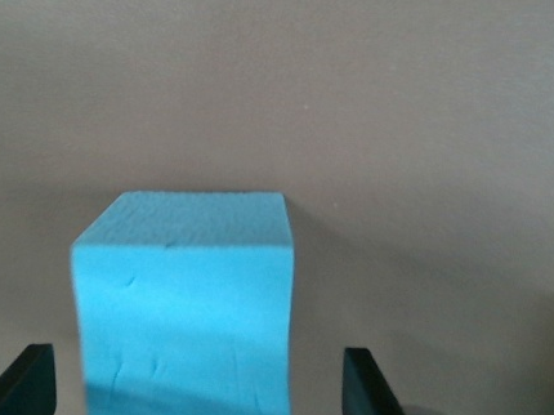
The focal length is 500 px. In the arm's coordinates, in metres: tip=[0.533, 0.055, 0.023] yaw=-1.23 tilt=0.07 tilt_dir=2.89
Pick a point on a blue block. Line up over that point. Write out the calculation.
Blue block: at (186, 317)
Where the gripper would land: (203, 358)
Offset right in the picture ≈ -0.001 m
Offset up in the picture ≈ 0.028 m
Picture right, in the arm's axes = (cos(yaw), sin(yaw)) = (cos(-1.23), sin(-1.23)) = (0.334, -0.942)
Picture up, in the arm's axes = (-sin(yaw), cos(yaw)) = (0.942, 0.334)
Move = offset right × picture right + offset up × picture up = -0.001 × (0.334, -0.942) + 0.028 × (0.942, 0.334) = (0.026, 0.010) m
New position = tip + move = (0.533, 0.055) + (0.026, 0.010) = (0.559, 0.065) m
Length of the move = √(0.026² + 0.010²) = 0.028 m
Lined up already (within 0.02 m)? 0.028 ≥ 0.02, so no
